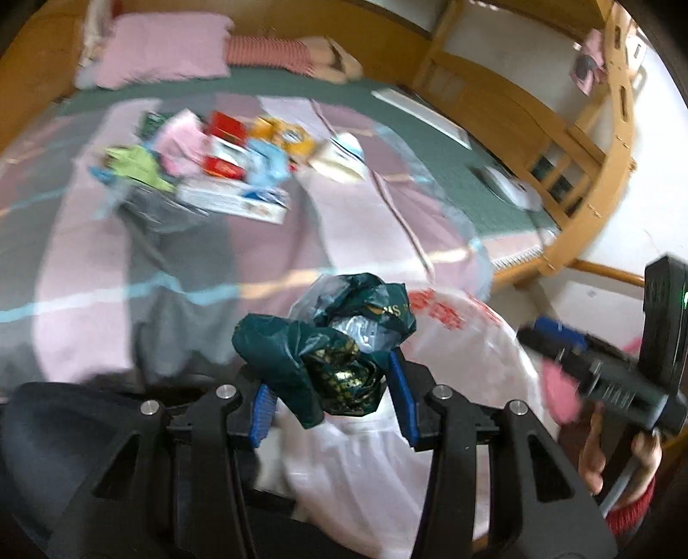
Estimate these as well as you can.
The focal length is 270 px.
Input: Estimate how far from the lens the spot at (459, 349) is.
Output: about 0.306 m
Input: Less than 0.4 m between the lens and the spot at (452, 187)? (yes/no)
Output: no
